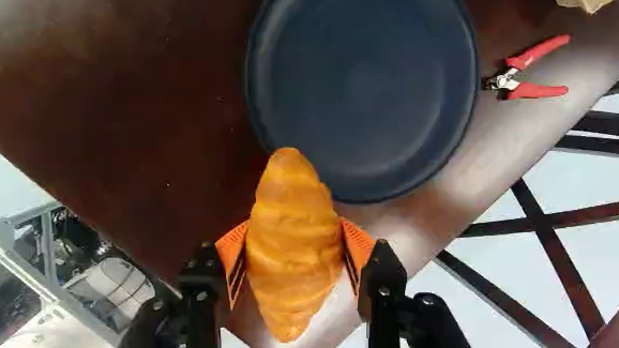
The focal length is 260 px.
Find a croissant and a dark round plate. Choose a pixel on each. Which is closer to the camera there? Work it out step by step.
Croissant: at (293, 239), depth ~ 15.2 cm
Dark round plate: at (363, 62), depth ~ 28.0 cm
Depths: 15.2 < 28.0
Closer to the camera: croissant
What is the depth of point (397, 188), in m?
0.30
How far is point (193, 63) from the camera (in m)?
0.26
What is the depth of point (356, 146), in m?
0.30
